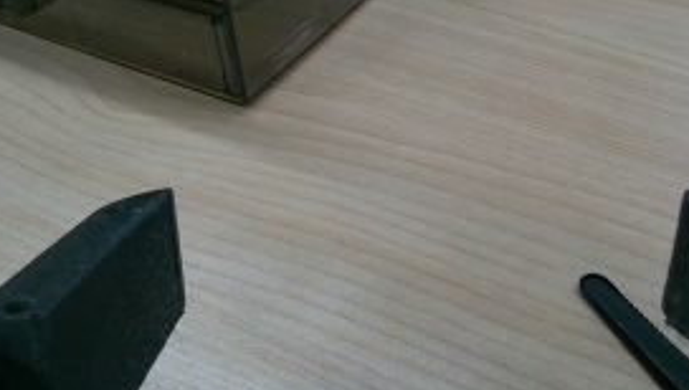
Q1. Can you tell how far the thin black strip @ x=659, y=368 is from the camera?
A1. 12.2 centimetres

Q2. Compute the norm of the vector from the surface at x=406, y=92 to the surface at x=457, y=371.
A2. 10.7 centimetres

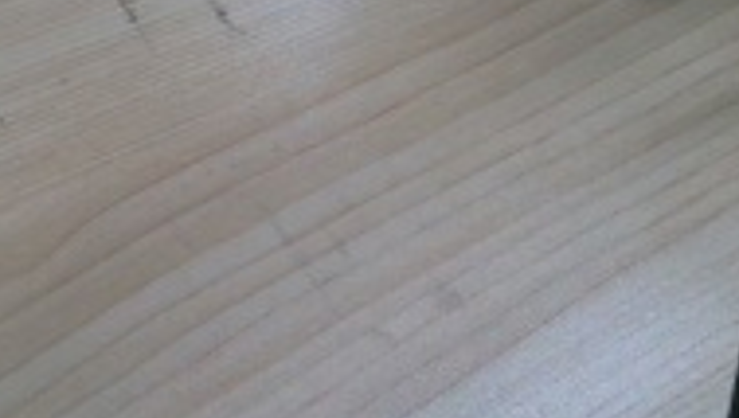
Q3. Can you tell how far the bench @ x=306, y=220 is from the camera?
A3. 18.5 centimetres

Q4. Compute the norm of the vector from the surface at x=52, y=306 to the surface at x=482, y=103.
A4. 11.0 centimetres

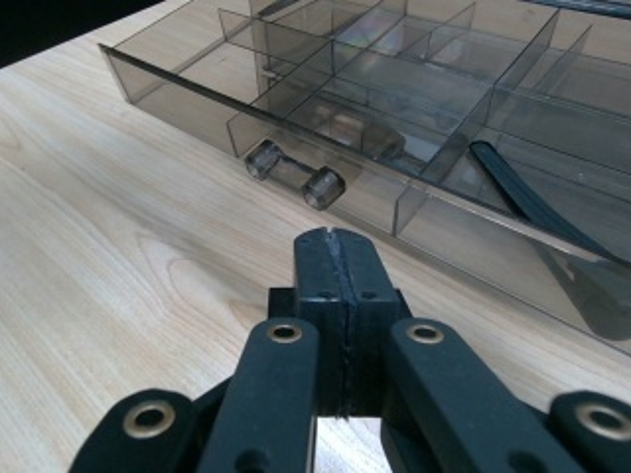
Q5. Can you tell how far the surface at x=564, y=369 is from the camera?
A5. 17.5 centimetres

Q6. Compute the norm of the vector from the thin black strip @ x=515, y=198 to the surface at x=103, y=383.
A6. 17.2 centimetres

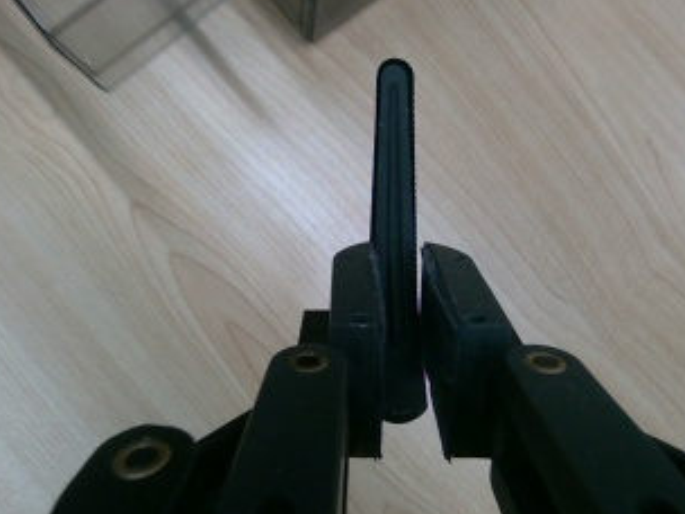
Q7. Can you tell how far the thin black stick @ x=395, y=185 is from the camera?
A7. 9.3 centimetres

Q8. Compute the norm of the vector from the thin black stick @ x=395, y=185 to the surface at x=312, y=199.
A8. 14.0 centimetres

